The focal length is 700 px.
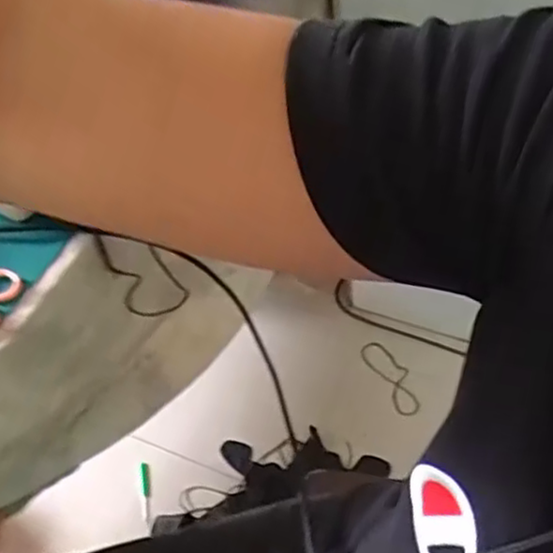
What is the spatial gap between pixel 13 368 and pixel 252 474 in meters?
0.776

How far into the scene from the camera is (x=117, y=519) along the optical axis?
1.179m

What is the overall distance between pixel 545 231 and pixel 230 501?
107.6 cm

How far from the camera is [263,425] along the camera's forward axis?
125.2 cm

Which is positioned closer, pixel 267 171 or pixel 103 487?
pixel 267 171

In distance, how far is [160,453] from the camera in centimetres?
127.2

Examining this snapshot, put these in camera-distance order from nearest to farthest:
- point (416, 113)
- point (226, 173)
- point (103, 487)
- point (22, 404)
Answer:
point (416, 113), point (226, 173), point (22, 404), point (103, 487)

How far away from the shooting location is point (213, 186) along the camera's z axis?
0.243 metres

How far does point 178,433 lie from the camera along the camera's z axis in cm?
128.9

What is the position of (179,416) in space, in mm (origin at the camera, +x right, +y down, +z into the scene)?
(-183, 264, 1306)

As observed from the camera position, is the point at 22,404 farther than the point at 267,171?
Yes

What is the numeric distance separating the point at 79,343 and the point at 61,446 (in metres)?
0.163

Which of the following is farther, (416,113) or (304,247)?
(304,247)

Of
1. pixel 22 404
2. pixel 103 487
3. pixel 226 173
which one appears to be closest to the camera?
pixel 226 173

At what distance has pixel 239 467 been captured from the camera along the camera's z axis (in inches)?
48.88

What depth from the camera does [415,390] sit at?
1254 millimetres

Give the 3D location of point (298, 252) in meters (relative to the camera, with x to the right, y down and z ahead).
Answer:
(0.008, -0.009, 0.261)

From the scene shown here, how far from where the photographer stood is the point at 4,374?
51.7cm

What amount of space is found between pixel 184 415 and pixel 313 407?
24.5cm

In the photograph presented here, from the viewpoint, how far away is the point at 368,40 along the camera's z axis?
23.0cm

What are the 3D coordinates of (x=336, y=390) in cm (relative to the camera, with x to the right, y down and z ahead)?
(11.1, 20.9, 126.8)

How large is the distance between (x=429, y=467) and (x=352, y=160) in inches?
4.97

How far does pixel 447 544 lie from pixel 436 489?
2.0 centimetres
